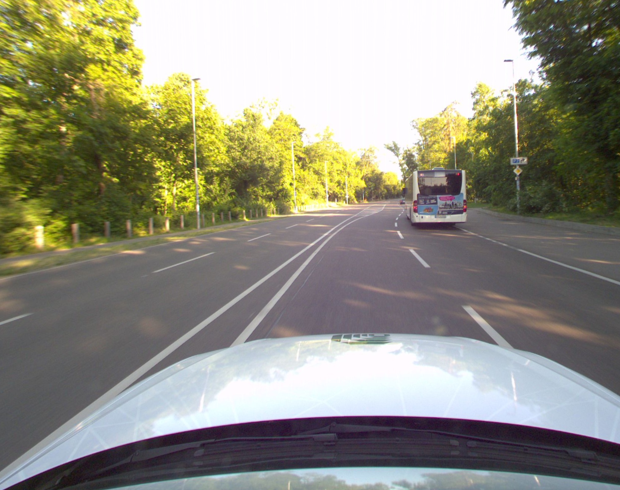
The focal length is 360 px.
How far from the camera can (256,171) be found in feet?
133

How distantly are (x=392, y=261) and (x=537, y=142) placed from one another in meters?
21.0

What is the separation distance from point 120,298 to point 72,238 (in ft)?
44.0

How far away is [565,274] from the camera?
262 inches

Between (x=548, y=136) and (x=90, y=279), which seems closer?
(x=90, y=279)

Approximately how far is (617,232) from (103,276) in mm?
16270

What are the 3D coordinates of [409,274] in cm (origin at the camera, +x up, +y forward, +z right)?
(-59, 726, 206)

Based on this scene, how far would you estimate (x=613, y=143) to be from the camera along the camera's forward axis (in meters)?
12.0

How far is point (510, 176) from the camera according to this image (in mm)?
24467

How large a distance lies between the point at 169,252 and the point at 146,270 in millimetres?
3155

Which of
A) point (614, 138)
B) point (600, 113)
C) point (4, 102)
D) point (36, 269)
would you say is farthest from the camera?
point (4, 102)

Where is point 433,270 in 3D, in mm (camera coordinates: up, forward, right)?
(-532, 7640, 2702)

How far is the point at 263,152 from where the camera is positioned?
38496 mm

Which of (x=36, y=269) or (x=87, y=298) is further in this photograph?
(x=36, y=269)

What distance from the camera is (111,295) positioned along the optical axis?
22.2ft

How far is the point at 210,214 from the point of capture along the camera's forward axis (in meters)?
32.3

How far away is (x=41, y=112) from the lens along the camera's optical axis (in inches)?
652

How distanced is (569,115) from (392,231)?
31.5 feet

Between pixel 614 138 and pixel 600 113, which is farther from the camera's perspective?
pixel 600 113

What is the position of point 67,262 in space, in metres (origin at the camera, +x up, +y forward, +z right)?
(-0.38, 11.03, -6.57)

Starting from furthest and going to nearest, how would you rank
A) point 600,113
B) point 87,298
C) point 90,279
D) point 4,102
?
point 4,102
point 600,113
point 90,279
point 87,298

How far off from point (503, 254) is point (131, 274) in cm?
917

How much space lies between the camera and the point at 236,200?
1527 inches
